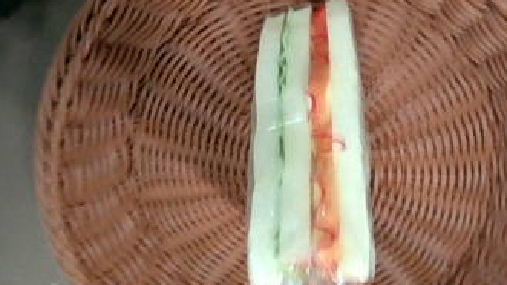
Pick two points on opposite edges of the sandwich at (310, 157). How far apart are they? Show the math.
Physical size ≈ 5.3 cm
Endpoints: (251, 162), (367, 154)
Size in pixels = √((367 − 251)² + (162 − 154)²) = 116 px
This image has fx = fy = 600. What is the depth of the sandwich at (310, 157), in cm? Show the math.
Depth = focal length × physical size / size in pixels = 600 × 5.3 / 116 = 27.4 cm
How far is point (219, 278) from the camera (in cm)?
35.2
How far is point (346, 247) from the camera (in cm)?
25.3
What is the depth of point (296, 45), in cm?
29.6
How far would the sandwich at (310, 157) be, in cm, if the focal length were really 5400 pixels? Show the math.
Depth = focal length × physical size / size in pixels = 5400 × 5.3 / 116 = 246.7 cm
